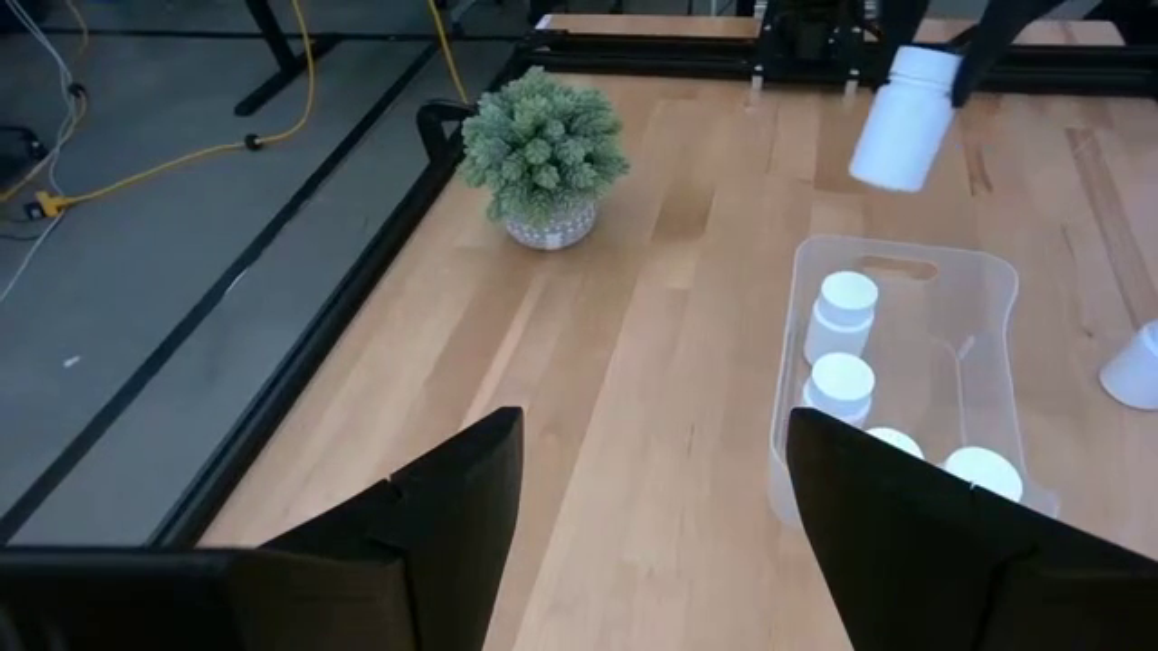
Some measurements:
If you average the pixel positions of the plant and the bottle @ (911, 116), is the result to the right or left of the bottle @ (911, 116)?
=> left
Suppose one were moved onto the camera's line of sight to the other, both keeping their distances. Which of the bottle @ (911, 116) or the plant would do the blocking?
=> the bottle
If a robot cleared objects in order of distance from the camera, farthest first, would the bottle @ (911, 116) be cleared before the plant?
=> no
A tight bounding box around the plant must grow to also include the bottle @ (911, 116). Which side edge has to be pushed outward, the left or right one?
=> right
